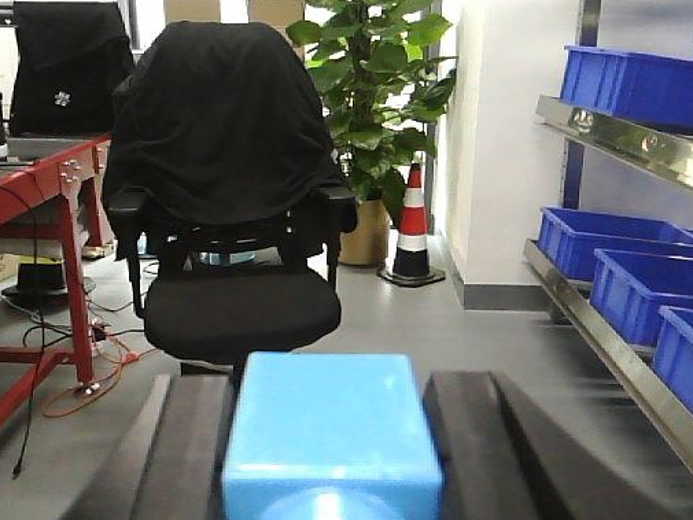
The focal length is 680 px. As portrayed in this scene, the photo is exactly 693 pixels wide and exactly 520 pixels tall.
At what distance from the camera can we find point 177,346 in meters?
1.583

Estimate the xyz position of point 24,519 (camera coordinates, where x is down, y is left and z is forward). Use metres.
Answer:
(0.618, 0.768, 1.631)

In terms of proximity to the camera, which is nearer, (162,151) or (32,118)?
(162,151)

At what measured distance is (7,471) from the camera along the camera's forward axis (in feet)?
5.905

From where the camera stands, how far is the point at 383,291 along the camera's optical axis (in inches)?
115.11

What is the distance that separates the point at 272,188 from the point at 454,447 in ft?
6.117

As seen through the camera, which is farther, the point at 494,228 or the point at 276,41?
the point at 494,228

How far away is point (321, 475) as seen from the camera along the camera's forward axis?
83 mm

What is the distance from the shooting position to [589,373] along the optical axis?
2273 millimetres

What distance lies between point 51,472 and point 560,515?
1.967m

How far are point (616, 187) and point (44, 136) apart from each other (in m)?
2.025

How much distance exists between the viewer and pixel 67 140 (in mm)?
2203

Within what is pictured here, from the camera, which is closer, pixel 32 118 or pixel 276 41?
pixel 276 41

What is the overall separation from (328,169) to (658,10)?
1.311 m

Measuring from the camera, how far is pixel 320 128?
6.408 ft

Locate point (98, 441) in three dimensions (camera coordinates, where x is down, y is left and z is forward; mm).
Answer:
(511, 701, 1926)

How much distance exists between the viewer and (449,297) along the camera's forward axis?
285.0 centimetres

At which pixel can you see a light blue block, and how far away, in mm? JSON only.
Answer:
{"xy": [330, 432], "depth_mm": 90}
